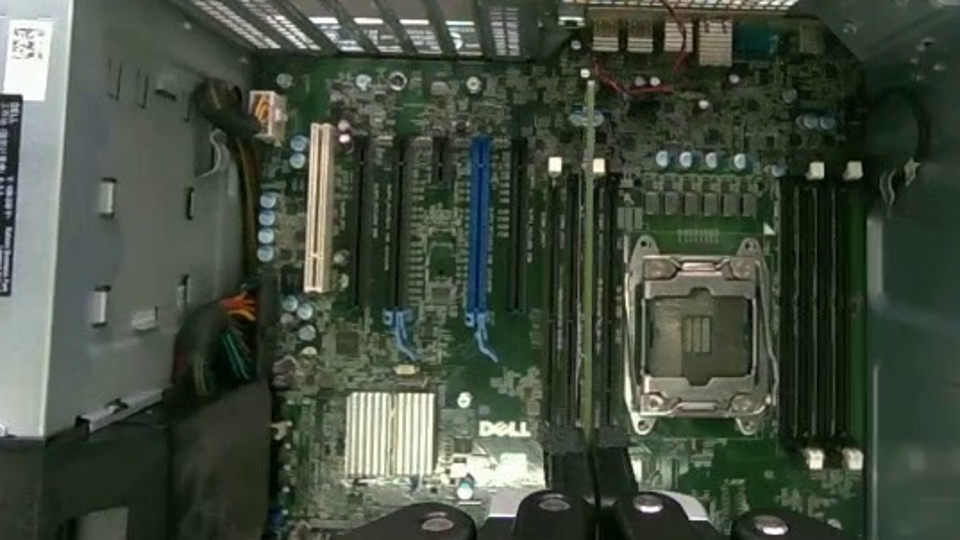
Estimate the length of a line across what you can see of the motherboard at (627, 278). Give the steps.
Actual size ~ 30.5 cm
Edges: (283, 292), (862, 269)
Apparent size = sqrt((862 - 283)**2 + (292 - 269)**2) = 579 px
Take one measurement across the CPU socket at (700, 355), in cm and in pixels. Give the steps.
Actual size ~ 8.3 cm
Edges: (700, 256), (700, 417)
Apparent size = 417 - 256 = 161 px
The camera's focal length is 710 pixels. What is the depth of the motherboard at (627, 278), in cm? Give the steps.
Depth = focal length * actual size / apparent size = 710 * 30.5 / 579 = 37.4 cm
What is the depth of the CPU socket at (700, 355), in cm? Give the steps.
Depth = focal length * actual size / apparent size = 710 * 8.3 / 161 = 36.6 cm
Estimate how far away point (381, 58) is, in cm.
37.6
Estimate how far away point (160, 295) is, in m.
0.286
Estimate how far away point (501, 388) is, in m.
0.365
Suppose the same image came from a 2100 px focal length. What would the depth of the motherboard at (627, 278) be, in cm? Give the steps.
Depth = focal length * actual size / apparent size = 2100 * 30.5 / 579 = 110.6 cm
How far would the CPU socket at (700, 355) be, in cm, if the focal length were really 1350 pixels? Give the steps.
Depth = focal length * actual size / apparent size = 1350 * 8.3 / 161 = 69.6 cm
